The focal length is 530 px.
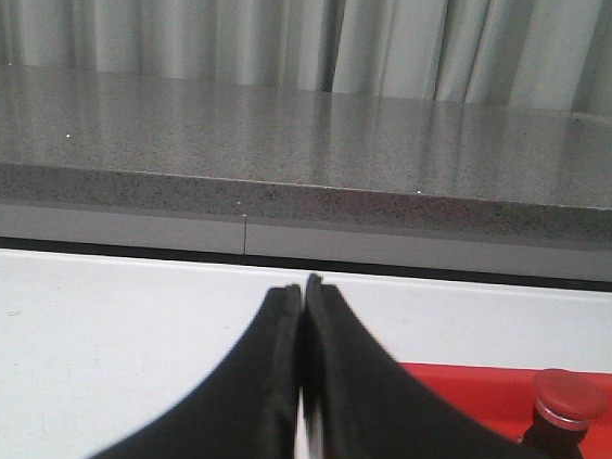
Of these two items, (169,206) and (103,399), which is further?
(169,206)

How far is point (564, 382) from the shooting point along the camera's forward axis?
313 millimetres

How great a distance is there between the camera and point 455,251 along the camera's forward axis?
0.582m

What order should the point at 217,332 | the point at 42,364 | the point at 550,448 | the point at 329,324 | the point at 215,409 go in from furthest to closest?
the point at 217,332 > the point at 42,364 > the point at 550,448 > the point at 329,324 > the point at 215,409

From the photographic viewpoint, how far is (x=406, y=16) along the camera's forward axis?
1.087m

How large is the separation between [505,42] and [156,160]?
0.878m

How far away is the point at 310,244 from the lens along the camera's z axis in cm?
57.8

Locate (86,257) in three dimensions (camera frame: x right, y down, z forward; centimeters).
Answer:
(-23.2, 2.9, 56.6)

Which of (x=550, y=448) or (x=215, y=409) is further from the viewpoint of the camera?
(x=550, y=448)

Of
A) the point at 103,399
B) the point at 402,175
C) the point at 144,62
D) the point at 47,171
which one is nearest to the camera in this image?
the point at 103,399

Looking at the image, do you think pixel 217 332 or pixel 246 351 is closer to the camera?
pixel 246 351

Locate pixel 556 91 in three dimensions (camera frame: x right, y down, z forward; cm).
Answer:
(54.6, -30.2, 116.0)

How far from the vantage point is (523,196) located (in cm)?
57.2

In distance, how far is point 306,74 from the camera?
110.4 centimetres

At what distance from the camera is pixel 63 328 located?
452 mm

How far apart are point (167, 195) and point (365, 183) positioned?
206 millimetres

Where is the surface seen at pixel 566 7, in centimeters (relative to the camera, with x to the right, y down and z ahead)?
(54.1, -46.1, 109.1)

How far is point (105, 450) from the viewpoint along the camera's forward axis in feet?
0.206

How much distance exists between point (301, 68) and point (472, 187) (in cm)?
62.3

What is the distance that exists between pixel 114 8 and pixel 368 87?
1.802 ft

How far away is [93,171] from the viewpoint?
53.4cm

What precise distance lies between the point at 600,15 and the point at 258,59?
728 mm

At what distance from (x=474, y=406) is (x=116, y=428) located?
245 millimetres
